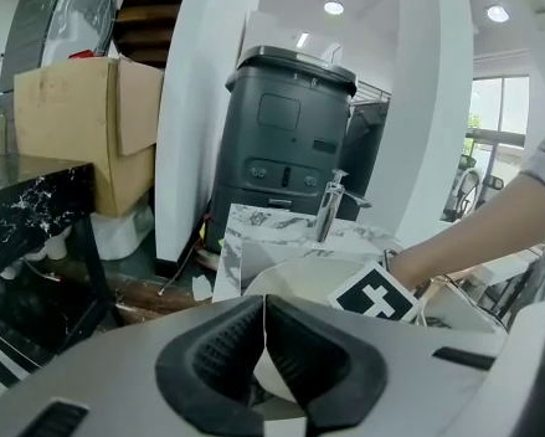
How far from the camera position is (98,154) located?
1.290ft

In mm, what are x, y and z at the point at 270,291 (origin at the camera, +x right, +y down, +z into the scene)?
(-5, 156, 393)

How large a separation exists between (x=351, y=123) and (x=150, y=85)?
1109mm

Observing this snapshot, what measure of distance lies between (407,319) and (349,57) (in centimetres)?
532.2

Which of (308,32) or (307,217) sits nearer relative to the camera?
(307,217)

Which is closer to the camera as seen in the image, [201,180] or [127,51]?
[201,180]

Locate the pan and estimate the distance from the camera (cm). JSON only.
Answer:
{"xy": [294, 277], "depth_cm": 42.4}

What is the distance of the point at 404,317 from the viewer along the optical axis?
139mm

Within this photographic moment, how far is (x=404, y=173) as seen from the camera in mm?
592

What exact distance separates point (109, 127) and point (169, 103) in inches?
9.80

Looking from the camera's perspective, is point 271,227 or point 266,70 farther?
point 266,70

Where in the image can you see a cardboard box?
(86,126)

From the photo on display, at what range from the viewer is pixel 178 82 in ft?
1.697

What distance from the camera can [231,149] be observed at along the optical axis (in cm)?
75.2

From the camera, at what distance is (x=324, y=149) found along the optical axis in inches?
30.88

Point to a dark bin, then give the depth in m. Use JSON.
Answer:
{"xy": [283, 144], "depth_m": 0.739}

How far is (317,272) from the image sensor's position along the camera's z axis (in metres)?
0.439

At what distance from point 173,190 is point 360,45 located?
5.423 metres

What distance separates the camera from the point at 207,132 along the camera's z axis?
94.8 cm

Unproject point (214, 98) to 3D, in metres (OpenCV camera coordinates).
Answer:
(-0.331, -0.682, 0.921)

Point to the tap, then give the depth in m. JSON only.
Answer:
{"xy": [332, 205], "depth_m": 0.434}
